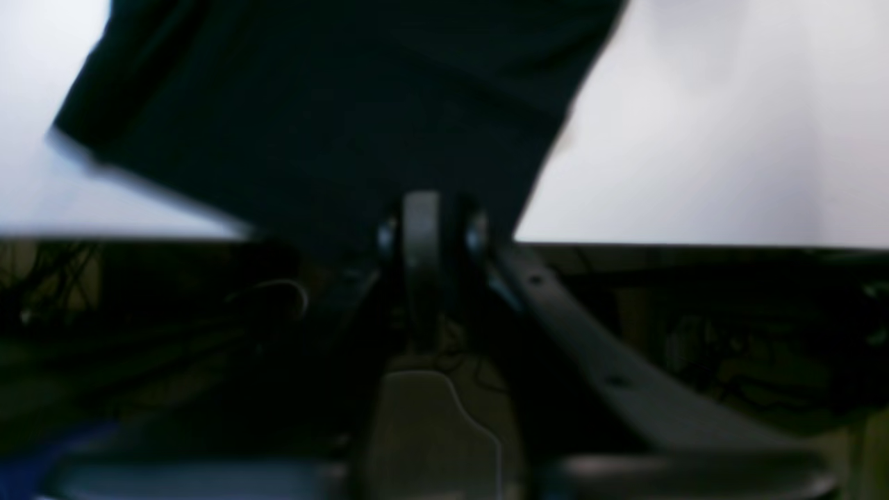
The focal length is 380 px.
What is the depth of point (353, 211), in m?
0.179
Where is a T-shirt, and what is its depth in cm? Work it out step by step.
Pixel: (297, 108)
Opposite edges: (62, 130), (557, 130)
Span in the image = 557 - 62 = 495 px
Real span: about 22.3 cm
Distance from the camera = focal length * real span / span in the image = 380 * 22.3 / 495 = 17.1 cm
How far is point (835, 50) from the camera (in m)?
0.273
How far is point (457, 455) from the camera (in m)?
0.939
